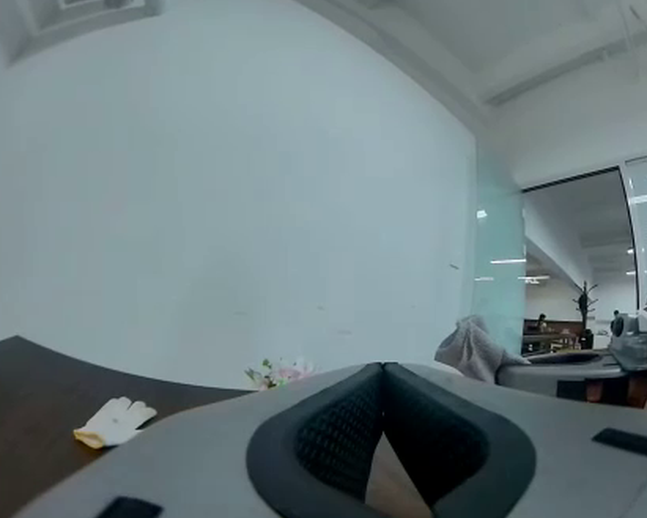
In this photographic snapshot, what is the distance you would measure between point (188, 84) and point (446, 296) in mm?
1567

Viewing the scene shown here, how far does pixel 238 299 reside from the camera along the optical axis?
811mm

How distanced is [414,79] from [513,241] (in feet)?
5.04

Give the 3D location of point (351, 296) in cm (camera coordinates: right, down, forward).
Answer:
(11.4, 15.8, 98.0)

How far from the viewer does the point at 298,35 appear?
0.95m

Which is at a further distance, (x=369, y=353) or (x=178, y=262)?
(x=369, y=353)

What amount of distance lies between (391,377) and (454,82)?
8.764 feet

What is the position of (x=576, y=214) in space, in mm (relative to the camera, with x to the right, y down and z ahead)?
(3256, -577, 1978)

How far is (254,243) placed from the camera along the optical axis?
0.85 meters

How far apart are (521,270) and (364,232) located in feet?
5.50

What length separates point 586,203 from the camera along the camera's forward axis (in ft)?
5.62

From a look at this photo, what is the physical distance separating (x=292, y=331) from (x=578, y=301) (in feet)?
12.77

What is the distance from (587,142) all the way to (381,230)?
83.04 inches

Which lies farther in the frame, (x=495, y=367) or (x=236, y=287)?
(x=236, y=287)

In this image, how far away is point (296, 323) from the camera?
0.88m

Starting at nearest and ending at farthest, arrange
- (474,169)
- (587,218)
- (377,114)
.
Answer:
(377,114) → (474,169) → (587,218)

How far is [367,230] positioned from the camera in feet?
3.41

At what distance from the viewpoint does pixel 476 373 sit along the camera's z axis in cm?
14.9

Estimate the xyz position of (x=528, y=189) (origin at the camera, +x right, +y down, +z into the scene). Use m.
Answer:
(1.904, -0.670, 1.668)

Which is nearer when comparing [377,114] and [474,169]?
[377,114]

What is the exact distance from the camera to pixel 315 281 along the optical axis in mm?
925

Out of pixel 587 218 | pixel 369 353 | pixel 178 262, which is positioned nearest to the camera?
pixel 178 262

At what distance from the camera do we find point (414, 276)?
3.713 ft
